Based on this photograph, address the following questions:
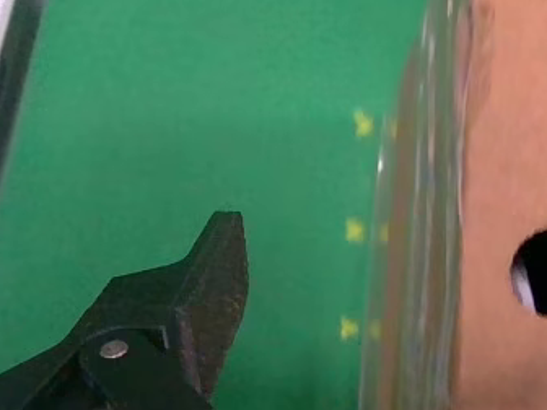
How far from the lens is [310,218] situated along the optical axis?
395mm

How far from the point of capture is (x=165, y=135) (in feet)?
1.34

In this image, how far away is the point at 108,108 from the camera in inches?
16.35

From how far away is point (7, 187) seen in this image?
0.42 meters

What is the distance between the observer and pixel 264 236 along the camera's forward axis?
39.7 cm

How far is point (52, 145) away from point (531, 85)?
32.2 cm

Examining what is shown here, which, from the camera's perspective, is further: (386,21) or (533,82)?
(386,21)

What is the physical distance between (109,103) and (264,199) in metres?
0.10

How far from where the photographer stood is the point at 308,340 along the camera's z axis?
38.8 cm

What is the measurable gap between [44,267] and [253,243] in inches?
4.32

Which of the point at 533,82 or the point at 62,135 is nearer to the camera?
the point at 533,82

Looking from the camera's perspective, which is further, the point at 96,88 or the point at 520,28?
the point at 96,88

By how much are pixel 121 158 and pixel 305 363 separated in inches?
5.88

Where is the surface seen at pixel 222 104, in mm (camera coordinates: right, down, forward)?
(-26, -55, 407)

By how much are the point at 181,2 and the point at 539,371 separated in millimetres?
334

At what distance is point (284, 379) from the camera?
1.273 ft

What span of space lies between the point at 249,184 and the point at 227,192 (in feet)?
0.04

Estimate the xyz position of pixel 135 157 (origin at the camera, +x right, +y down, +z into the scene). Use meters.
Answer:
(-0.071, -0.026, 0.411)

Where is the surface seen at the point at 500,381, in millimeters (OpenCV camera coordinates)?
(45, 35, 136)

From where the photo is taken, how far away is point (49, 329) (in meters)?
0.41

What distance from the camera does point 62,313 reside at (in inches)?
16.05
